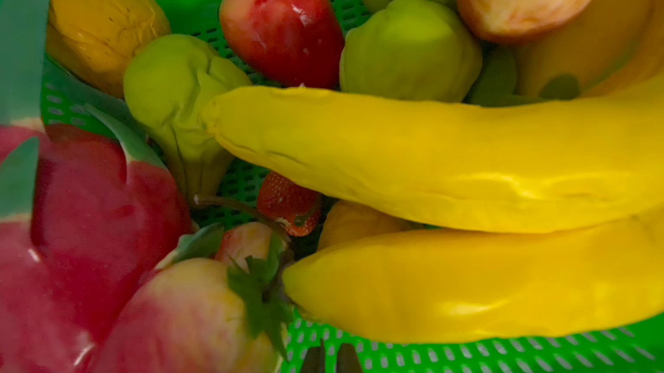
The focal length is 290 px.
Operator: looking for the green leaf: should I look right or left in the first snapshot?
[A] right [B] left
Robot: B
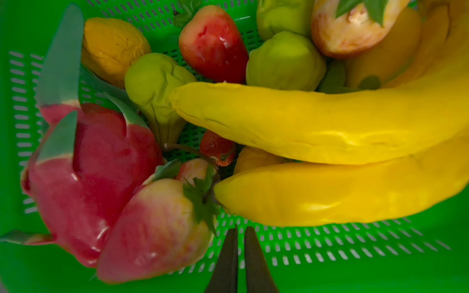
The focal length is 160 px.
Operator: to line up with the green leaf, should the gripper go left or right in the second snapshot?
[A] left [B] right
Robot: A
